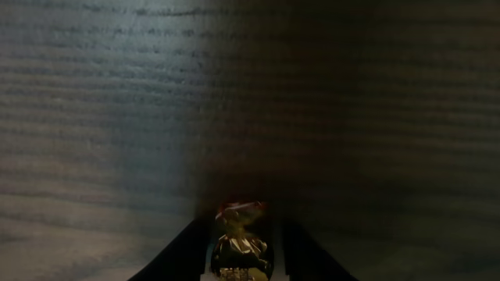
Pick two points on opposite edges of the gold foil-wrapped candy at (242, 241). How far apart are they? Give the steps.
Real size ~ 1.6 cm
Edges: (219, 241), (269, 241)
Apparent size = 269 - 219 = 50 px
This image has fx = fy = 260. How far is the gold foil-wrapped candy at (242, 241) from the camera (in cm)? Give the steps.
Depth = focal length * real size / apparent size = 260 * 1.6 / 50 = 8.3 cm
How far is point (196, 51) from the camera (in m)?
0.068
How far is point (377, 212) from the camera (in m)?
0.088
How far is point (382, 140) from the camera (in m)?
0.078
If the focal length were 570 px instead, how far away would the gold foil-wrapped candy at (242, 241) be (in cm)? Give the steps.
Depth = focal length * real size / apparent size = 570 * 1.6 / 50 = 18.2 cm
